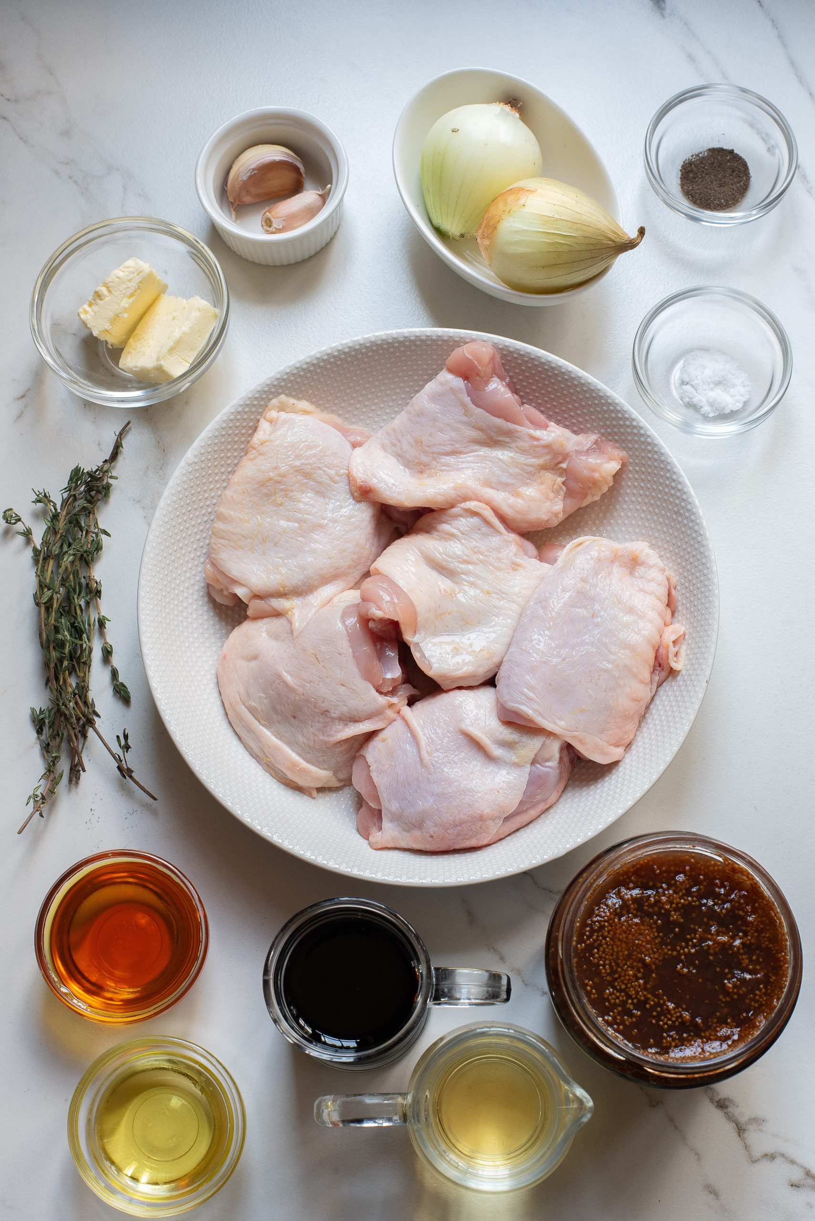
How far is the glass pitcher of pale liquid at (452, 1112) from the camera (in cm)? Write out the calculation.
Endpoints: (318, 1098), (524, 1187)
Real size ≈ 10.0 cm
Size in the image = √((524 - 318)² + (1187 - 1098)²) = 224 px
Focal length ≈ 1650 px
Depth = focal length · real size / size in the image = 1650 · 10.0 / 224 = 73.7 cm
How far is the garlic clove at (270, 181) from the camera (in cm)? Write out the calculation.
Endpoints: (227, 196), (303, 164)
Real size ≈ 3.9 cm
Size in the image = √((303 - 227)² + (196 - 164)²) = 82 px
Depth = focal length · real size / size in the image = 1650 · 3.9 / 82 = 78.5 cm
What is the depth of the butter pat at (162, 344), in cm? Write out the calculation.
Endpoints: (196, 296), (140, 380)
Real size ≈ 4.7 cm
Size in the image = √((196 - 140)² + (380 - 296)²) = 101 px
Depth = focal length · real size / size in the image = 1650 · 4.7 / 101 = 76.8 cm
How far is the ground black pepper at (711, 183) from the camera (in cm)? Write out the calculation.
Endpoints: (679, 179), (750, 179)
Real size ≈ 3.5 cm
Size in the image = 750 - 679 = 71 px
Depth = focal length · real size / size in the image = 1650 · 3.5 / 71 = 81.3 cm
